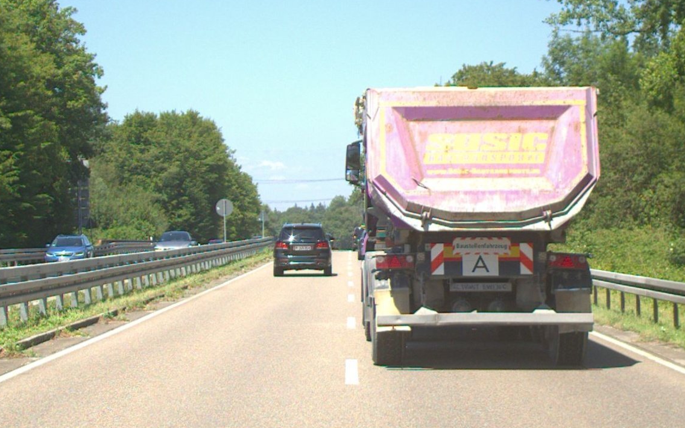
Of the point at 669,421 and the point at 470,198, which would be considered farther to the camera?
the point at 470,198

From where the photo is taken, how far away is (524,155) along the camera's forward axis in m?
21.4

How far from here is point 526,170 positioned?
21.3 meters

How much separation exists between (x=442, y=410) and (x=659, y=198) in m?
49.2

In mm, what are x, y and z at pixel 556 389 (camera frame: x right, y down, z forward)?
(2097, 1710, 20249)

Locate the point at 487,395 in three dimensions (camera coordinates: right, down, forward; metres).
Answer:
(1.38, 1.72, 19.63)

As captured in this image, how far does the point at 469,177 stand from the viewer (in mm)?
21296

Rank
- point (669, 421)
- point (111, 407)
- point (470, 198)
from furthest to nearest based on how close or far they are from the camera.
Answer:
point (470, 198) → point (111, 407) → point (669, 421)

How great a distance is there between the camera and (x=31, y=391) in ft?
65.8

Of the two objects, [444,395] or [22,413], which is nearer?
[22,413]

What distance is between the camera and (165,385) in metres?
20.8

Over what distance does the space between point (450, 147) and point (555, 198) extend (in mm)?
1221

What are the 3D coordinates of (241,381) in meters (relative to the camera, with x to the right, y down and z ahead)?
(-1.03, 1.70, 21.14)

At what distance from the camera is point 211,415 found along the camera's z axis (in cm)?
1762

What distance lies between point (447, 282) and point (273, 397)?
316cm

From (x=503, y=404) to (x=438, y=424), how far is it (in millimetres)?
2041

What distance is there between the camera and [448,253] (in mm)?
21732

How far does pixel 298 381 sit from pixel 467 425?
4845 mm

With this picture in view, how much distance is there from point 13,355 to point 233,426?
8781mm

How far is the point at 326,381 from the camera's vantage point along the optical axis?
21234mm

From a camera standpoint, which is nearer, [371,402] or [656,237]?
[371,402]

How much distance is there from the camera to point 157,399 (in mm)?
19075

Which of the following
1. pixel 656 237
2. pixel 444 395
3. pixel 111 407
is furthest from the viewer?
pixel 656 237
